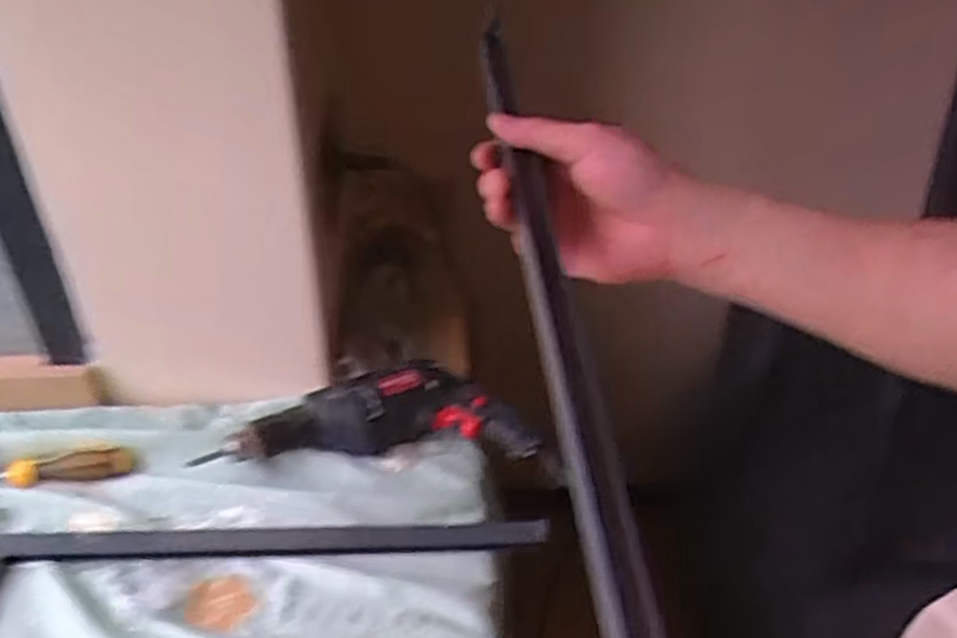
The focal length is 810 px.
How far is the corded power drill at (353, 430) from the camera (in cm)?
86.9
